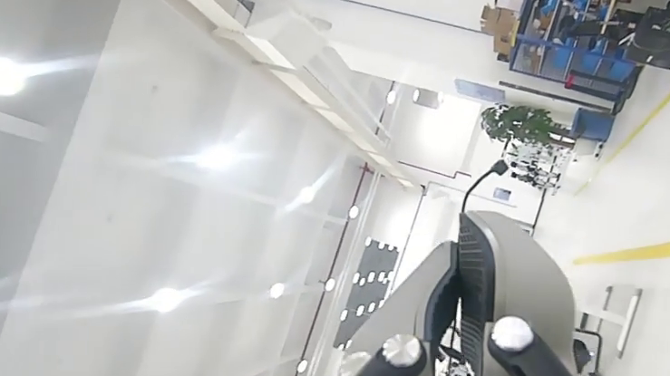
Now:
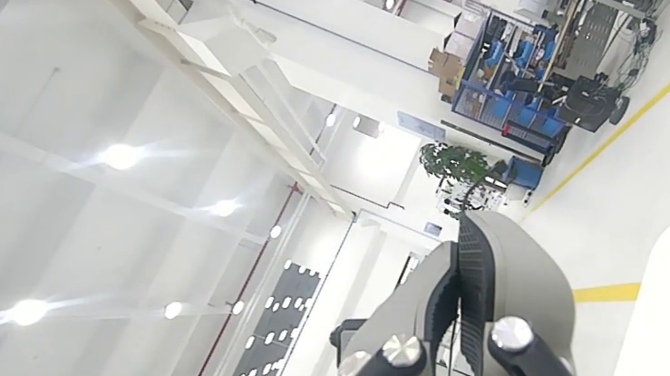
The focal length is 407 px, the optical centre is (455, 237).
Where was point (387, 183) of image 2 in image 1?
[452, 153]
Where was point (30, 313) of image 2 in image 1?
[167, 301]
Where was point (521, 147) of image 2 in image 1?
[588, 97]
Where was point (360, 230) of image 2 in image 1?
[431, 202]
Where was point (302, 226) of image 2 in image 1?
[377, 204]
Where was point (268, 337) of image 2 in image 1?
[359, 310]
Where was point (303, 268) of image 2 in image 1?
[382, 244]
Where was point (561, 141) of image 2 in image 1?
[632, 84]
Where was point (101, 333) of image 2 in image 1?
[223, 313]
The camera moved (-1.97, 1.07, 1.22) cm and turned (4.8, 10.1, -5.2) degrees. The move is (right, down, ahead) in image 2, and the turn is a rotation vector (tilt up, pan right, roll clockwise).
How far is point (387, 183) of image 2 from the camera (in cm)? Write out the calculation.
Match in image 1: (452, 153)
Lens distortion: small
With the camera's turn undone = (452, 153) rotated by (-4.8, -10.1, 5.2) degrees = (386, 184)
Disparity in x = 386 - 387 = -1 px, too small to triangulate
Depth by eye ≈ 722.0 cm
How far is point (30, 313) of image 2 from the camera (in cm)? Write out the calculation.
Match in image 1: (167, 301)
Lens distortion: small
With the camera's turn undone = (167, 301) rotated by (-4.8, -10.1, 5.2) degrees = (29, 315)
Disparity in y = 315 - 313 = 2 px, too small to triangulate
Depth by eye ≈ 399.2 cm
